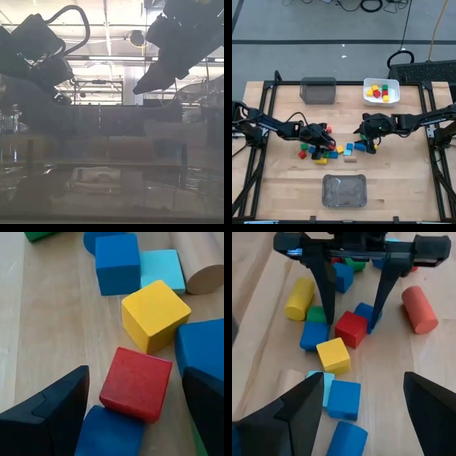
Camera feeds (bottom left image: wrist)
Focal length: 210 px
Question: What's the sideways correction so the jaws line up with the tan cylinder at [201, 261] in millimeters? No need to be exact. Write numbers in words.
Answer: right: forty-five millimetres

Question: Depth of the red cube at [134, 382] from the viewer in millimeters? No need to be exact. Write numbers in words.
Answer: one hundred four millimetres

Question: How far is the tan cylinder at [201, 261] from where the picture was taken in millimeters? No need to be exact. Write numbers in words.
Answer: one hundred thirty-seven millimetres

